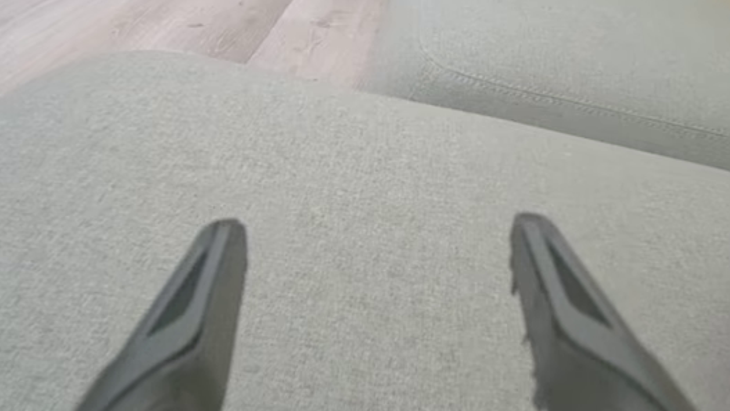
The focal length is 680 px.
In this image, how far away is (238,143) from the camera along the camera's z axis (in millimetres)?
379

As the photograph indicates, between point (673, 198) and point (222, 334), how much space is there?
1.265 feet

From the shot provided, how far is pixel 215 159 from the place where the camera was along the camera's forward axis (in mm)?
360

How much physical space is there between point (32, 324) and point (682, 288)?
0.287m

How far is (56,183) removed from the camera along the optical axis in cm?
32.7

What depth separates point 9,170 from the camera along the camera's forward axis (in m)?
0.335

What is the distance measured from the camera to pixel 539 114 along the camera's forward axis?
0.633m

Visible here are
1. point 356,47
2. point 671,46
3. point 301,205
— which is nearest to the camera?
point 301,205

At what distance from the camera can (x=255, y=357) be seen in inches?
9.99

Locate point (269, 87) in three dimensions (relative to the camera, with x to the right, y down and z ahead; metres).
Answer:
(-0.064, -0.080, 0.457)

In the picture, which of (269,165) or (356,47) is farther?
(356,47)

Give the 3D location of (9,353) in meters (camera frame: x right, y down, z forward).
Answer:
(-0.126, 0.052, 0.241)

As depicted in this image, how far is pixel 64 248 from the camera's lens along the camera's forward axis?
11.36 inches

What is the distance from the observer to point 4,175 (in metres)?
0.330

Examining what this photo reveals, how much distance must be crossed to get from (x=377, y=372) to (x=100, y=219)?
145mm

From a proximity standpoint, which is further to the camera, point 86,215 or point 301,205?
point 301,205

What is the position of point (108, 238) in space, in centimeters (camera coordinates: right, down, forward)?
(-11.1, 1.4, 29.6)

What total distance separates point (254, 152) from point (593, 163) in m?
0.220

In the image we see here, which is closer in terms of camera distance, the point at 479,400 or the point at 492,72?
the point at 479,400

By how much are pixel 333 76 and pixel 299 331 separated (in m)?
1.136

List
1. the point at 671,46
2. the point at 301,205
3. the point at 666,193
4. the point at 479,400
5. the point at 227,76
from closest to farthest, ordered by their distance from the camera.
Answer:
the point at 479,400, the point at 301,205, the point at 666,193, the point at 227,76, the point at 671,46

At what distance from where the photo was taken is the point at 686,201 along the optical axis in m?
0.412

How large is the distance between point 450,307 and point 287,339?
7.2cm
